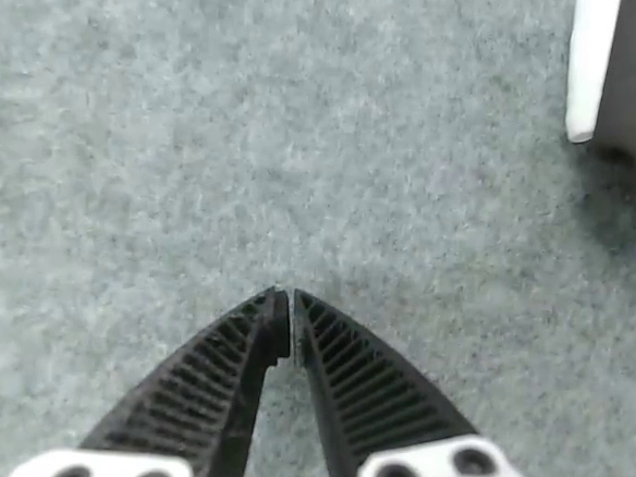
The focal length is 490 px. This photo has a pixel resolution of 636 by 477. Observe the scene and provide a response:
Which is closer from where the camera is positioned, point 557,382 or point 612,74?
point 612,74

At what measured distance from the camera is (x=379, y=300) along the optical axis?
0.140 metres

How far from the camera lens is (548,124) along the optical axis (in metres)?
0.148

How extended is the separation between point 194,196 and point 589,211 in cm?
11.6

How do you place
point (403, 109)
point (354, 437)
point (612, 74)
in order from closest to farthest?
1. point (354, 437)
2. point (612, 74)
3. point (403, 109)

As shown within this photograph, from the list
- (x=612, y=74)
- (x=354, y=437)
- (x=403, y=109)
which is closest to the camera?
(x=354, y=437)

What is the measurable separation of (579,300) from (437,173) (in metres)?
0.056

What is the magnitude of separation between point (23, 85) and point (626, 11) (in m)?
0.156

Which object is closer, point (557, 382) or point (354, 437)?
point (354, 437)

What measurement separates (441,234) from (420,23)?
6.2 centimetres

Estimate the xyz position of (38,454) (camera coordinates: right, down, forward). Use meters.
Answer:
(-0.072, 0.056, 0.129)

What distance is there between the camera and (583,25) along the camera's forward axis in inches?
5.68

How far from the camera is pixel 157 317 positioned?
133 millimetres

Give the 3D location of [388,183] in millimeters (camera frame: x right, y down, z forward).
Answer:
(20, -16, 142)

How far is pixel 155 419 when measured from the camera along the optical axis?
87 millimetres

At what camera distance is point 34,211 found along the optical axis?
131mm

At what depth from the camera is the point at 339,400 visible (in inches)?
3.71

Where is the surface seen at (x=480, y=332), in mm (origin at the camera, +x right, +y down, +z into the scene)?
(47, 27, 142)

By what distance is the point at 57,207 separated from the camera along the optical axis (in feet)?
0.433

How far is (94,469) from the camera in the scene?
73mm

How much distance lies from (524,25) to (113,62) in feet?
0.390

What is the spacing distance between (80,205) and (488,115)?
11.7 centimetres

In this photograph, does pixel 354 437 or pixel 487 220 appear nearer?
pixel 354 437
